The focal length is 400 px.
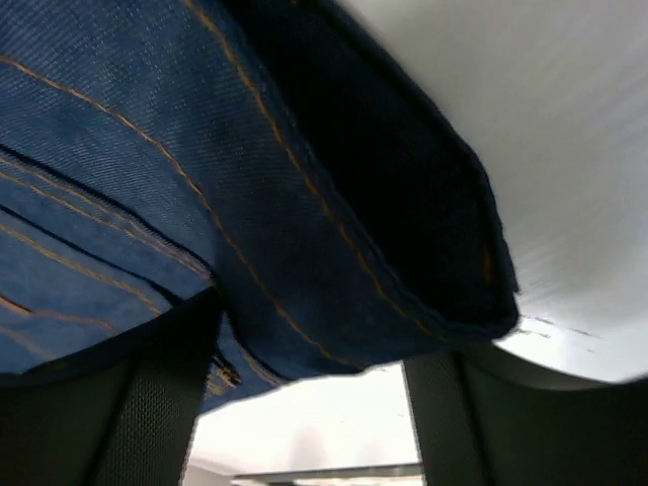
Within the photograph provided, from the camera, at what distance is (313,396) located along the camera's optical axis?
26.8 cm

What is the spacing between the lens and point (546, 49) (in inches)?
2.84

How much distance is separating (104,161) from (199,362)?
2.54 inches

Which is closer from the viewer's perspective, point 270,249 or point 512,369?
point 512,369

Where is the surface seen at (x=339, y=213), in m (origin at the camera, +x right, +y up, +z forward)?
(0.004, 0.009, 0.096)

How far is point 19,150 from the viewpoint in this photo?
0.11 m

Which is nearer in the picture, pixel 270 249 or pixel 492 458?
pixel 492 458

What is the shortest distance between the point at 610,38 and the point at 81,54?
4.05 inches

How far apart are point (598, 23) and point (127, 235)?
0.13m

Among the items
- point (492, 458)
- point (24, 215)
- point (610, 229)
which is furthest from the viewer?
point (24, 215)

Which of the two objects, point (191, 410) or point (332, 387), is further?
point (332, 387)

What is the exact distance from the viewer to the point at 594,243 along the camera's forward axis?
106 millimetres

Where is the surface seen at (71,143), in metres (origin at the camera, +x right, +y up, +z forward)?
(-0.068, 0.029, 0.106)

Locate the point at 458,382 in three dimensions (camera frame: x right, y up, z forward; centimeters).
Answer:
(2.7, -2.6, 7.8)

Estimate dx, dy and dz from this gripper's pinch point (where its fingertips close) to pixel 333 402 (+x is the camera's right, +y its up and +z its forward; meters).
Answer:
(0.013, -0.088, 0.119)

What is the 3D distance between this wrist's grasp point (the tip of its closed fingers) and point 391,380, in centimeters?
9.5

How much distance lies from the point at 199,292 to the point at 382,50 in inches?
4.14

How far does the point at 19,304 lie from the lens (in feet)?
0.62

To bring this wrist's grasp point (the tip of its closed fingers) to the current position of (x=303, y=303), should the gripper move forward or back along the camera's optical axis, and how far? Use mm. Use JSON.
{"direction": "back", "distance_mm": 31}

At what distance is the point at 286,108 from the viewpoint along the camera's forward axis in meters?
0.08

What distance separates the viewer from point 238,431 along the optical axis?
0.43 metres

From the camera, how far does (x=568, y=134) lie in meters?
0.08

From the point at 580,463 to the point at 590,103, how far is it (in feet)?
0.22

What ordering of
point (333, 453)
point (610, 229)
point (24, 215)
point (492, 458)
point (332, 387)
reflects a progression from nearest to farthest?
point (492, 458) < point (610, 229) < point (24, 215) < point (332, 387) < point (333, 453)

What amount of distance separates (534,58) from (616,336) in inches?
4.39

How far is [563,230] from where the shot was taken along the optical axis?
4.12 inches

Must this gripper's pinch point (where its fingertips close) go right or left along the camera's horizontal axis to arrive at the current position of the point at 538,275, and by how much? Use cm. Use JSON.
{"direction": "right", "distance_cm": 7.2}
